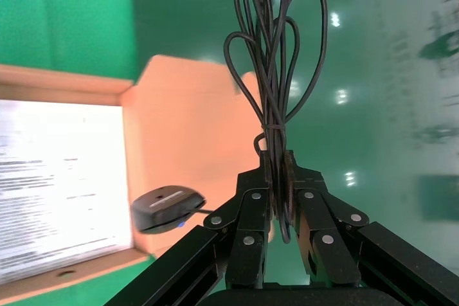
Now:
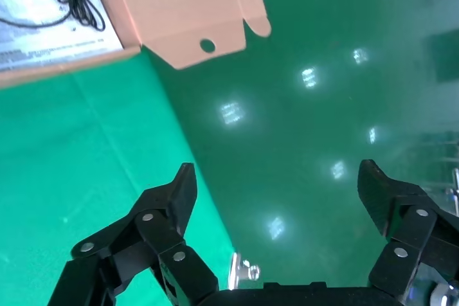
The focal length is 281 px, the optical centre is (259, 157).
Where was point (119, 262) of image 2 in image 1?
on the gripper
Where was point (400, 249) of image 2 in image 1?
on the gripper
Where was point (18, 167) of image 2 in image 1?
out of view
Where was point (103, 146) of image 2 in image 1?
out of view
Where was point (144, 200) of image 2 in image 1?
on the gripper
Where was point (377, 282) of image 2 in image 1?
on the gripper
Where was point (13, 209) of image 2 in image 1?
out of view
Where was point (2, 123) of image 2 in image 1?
out of view
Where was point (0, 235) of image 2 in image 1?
out of view
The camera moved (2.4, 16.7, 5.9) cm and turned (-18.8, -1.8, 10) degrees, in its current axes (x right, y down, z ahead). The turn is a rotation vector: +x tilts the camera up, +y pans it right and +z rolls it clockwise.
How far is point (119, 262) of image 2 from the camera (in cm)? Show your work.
In image 1: it moves with the camera, so can't triangulate
Estimated depth ≈ 9.6 cm
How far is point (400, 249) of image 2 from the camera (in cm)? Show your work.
In image 1: it moves with the camera, so can't triangulate
Estimated depth ≈ 8.6 cm
